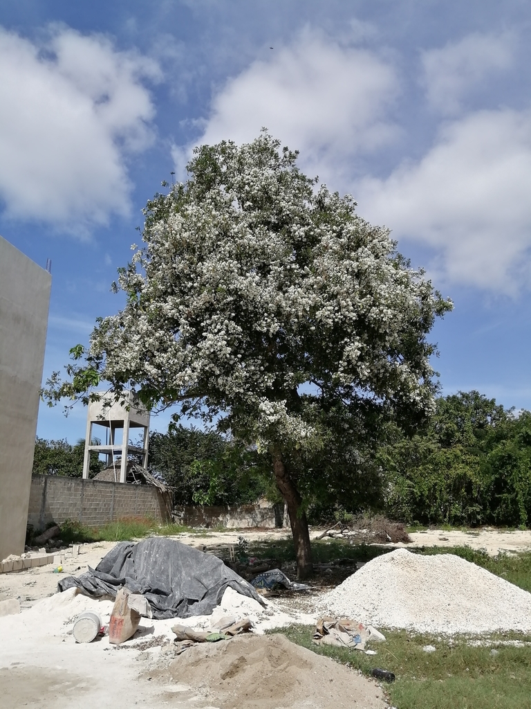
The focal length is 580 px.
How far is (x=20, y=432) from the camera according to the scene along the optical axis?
55.6 ft

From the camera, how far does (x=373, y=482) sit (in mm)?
14055

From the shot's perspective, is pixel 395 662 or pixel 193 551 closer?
pixel 395 662

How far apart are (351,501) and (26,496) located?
9715 millimetres

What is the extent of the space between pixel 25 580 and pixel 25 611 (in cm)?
435

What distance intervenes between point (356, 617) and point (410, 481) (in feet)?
71.5

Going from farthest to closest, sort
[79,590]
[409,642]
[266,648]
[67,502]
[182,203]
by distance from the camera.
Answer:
[67,502] → [182,203] → [79,590] → [409,642] → [266,648]

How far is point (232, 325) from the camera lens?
11.8 meters

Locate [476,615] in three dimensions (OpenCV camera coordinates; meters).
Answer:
(3.46, 4.27, 9.52)

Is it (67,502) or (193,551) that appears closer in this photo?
(193,551)

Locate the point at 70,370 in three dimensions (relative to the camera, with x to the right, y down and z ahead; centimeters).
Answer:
(-434, 35, 1295)

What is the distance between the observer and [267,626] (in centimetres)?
891

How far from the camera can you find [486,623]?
9289 millimetres

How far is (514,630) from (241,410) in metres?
6.27

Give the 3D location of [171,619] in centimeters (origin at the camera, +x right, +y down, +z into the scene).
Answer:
(-150, 421, 924)

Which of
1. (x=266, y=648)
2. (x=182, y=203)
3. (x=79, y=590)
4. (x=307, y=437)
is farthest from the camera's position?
(x=182, y=203)

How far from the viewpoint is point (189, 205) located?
1315 cm

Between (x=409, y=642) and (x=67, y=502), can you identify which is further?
(x=67, y=502)

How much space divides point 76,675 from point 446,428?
28977 mm

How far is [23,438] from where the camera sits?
56.1 feet

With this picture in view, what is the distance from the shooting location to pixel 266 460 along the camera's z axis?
14039 mm

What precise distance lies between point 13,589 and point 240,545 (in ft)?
30.5

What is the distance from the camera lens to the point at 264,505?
3397 cm
